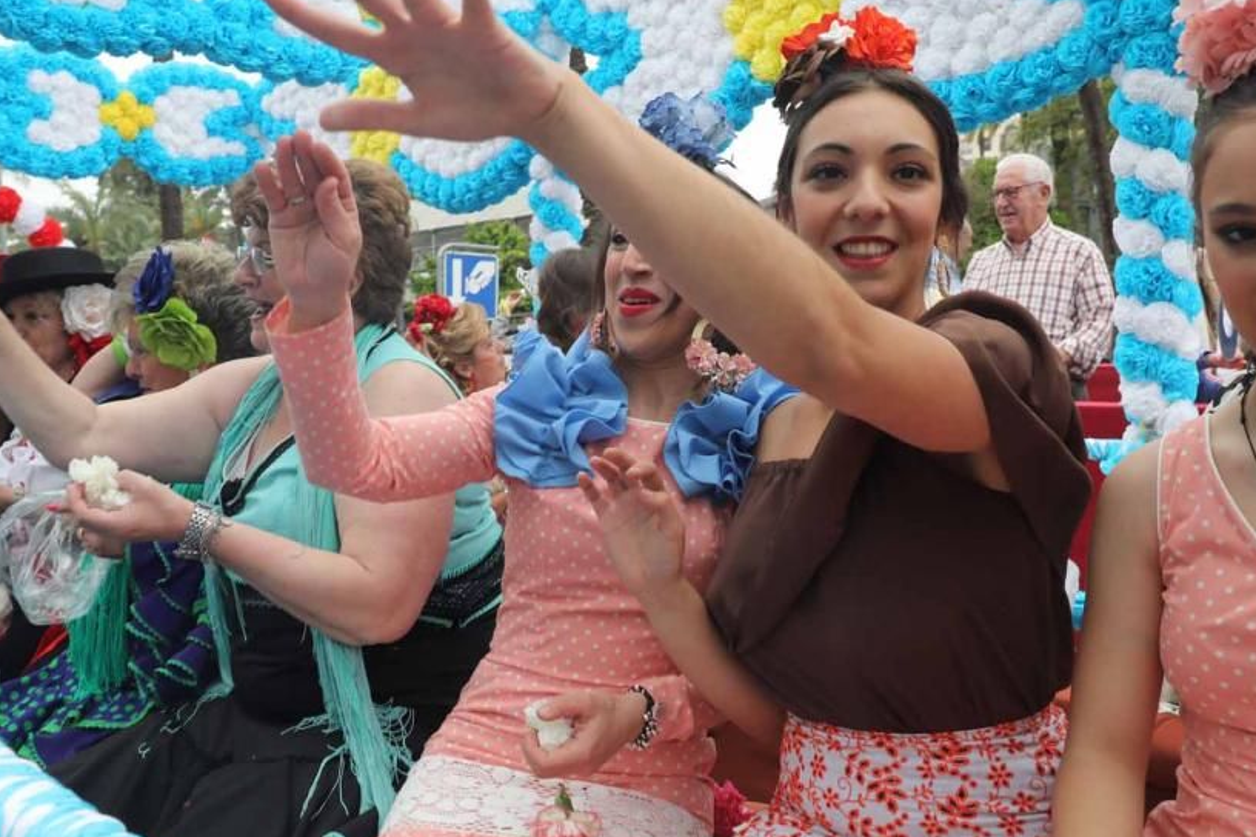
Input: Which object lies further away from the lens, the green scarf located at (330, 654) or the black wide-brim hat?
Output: the black wide-brim hat
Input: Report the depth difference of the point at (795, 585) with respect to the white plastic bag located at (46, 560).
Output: around -0.72 m
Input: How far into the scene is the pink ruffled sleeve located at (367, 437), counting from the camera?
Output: around 1.99 m
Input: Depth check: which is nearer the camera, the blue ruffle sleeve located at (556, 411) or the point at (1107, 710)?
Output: the point at (1107, 710)
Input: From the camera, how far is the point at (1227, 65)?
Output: around 1.60 m
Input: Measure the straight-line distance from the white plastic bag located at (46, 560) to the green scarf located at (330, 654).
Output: around 0.55 m
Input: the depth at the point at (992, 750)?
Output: around 1.81 m
